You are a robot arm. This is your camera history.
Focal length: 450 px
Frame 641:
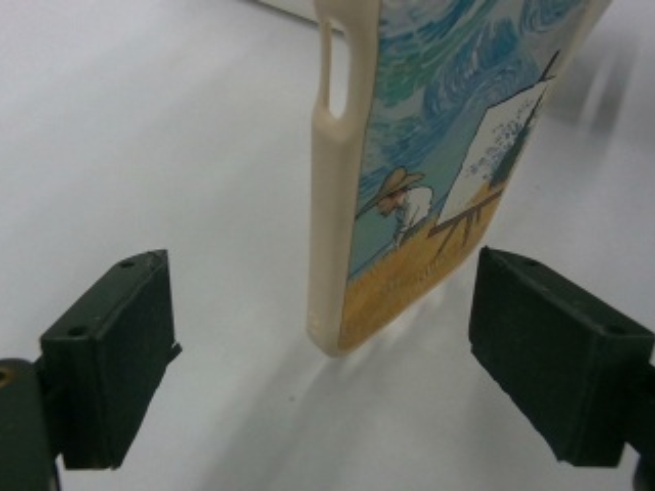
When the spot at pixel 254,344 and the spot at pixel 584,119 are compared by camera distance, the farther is the spot at pixel 584,119.
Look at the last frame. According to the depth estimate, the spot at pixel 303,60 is 10.6 in from the camera.
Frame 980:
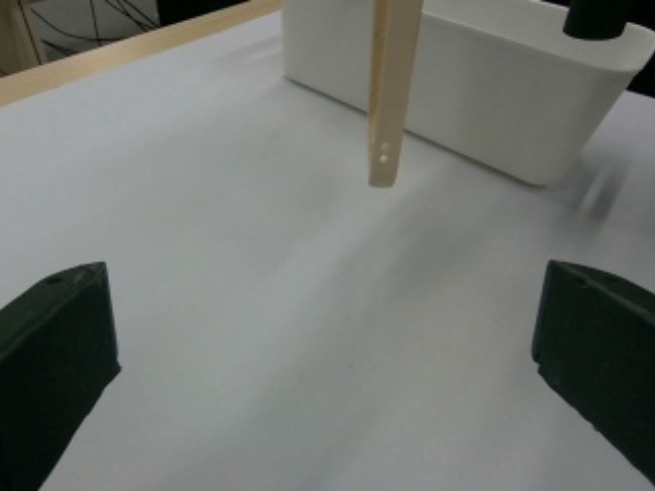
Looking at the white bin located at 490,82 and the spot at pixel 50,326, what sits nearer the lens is the spot at pixel 50,326.
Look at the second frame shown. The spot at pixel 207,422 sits 7.7 in from the camera.
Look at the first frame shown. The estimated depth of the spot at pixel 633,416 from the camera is 2.9 in.
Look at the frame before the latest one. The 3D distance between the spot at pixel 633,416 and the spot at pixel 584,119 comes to 9.1 in.
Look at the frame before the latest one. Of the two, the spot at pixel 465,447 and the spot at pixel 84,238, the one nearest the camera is the spot at pixel 465,447.
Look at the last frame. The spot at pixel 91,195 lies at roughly 11.3 in from the camera.
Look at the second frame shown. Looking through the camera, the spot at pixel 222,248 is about 10.6 in away.
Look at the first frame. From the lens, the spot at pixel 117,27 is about 10.7 in away.
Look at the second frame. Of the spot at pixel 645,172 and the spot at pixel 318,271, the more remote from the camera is the spot at pixel 645,172.
